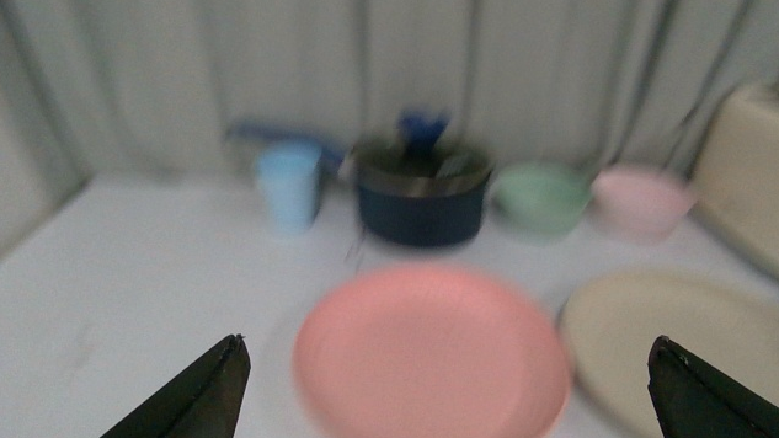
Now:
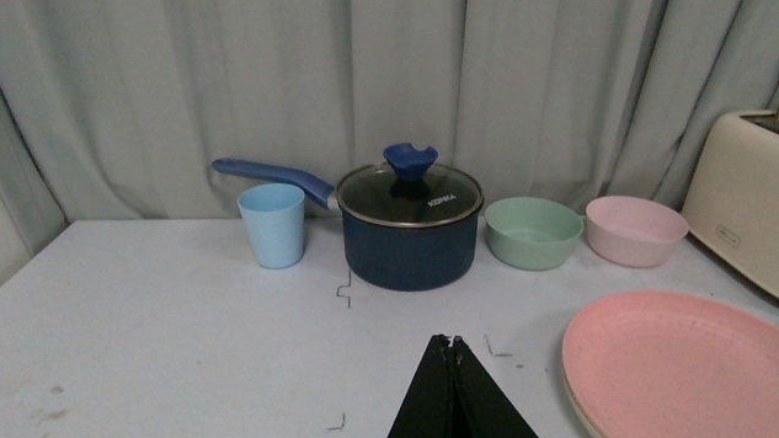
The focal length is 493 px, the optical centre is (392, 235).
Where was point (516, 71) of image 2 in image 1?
[531, 42]
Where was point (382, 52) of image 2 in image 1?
[399, 18]
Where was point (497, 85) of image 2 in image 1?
[512, 55]
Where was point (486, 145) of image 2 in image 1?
[499, 116]
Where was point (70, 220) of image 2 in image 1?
[93, 173]
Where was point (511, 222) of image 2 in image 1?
[519, 192]
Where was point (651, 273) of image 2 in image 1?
[654, 247]
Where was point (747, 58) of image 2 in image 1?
[765, 36]
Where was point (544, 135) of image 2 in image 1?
[556, 108]
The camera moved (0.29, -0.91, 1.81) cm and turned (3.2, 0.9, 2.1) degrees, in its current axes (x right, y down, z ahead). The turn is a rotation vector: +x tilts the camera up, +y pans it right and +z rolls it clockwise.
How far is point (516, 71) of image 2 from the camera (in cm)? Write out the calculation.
Same point in image 1: (531, 42)
Lens distortion: small
Corrected for the turn = (531, 42) rotated by (-3.2, -0.9, -2.1) degrees = (513, 69)
Disparity in x = 513 - 516 = -3 px, too small to triangulate
Depth by eye ≈ 57.3 cm
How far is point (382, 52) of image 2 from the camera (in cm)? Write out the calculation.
Same point in image 1: (399, 18)
Lens distortion: small
Corrected for the turn = (399, 18) rotated by (-3.2, -0.9, -2.1) degrees = (384, 50)
Disparity in x = 384 - 382 = 2 px, too small to triangulate
Depth by eye ≈ 55.4 cm
